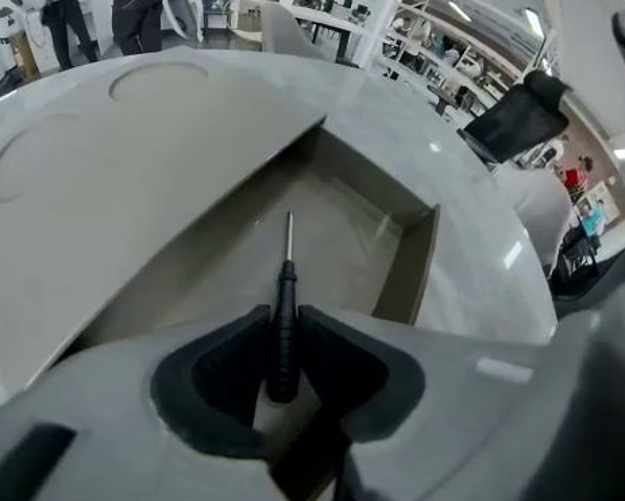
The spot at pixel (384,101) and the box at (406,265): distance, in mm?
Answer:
about 314 mm
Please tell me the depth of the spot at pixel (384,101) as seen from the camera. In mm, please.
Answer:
about 293 mm
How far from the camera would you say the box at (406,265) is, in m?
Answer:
about 0.137 m
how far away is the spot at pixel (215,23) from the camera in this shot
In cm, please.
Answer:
about 156.6 cm
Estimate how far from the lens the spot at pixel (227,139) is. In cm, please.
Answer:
about 9.0 cm
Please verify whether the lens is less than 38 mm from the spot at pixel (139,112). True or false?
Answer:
false
